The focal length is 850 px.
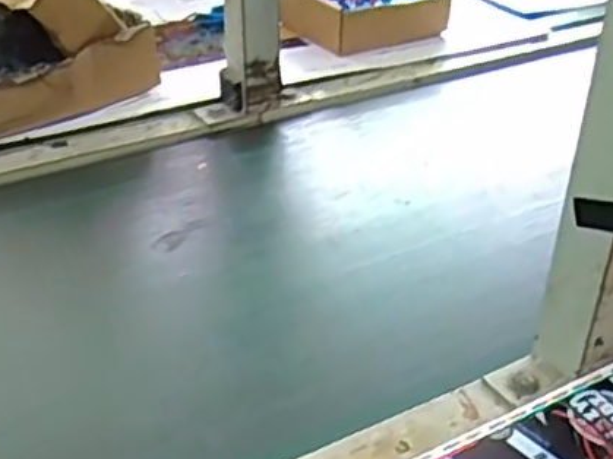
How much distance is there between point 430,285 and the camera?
0.664 meters

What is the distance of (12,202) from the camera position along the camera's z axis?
721 millimetres

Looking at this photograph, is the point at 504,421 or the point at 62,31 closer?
the point at 504,421

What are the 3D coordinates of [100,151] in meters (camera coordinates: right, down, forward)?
(-0.190, -0.072, 0.782)

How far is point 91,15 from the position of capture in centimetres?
80.1

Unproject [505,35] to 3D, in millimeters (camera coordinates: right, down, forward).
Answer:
(253, -247, 1088)

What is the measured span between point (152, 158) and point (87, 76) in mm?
104

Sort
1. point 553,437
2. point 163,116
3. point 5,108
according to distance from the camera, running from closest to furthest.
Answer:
point 553,437 → point 5,108 → point 163,116

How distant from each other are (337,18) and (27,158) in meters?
0.400

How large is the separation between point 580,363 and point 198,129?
0.459 meters

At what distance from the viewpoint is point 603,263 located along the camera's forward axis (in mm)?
479

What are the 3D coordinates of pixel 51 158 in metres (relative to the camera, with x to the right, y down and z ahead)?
(-0.231, -0.064, 0.772)

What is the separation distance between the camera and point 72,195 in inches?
29.54

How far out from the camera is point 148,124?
2.742 feet

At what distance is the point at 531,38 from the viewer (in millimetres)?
1073

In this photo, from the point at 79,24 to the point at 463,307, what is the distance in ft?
1.458

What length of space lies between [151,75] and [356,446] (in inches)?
20.16

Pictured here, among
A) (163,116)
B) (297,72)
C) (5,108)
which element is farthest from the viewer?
(297,72)

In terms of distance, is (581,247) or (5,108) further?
(5,108)

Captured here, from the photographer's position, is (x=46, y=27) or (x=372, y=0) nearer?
(x=46, y=27)

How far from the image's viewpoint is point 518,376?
53.3 cm

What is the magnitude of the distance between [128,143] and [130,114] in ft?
0.182

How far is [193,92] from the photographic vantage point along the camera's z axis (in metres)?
0.876
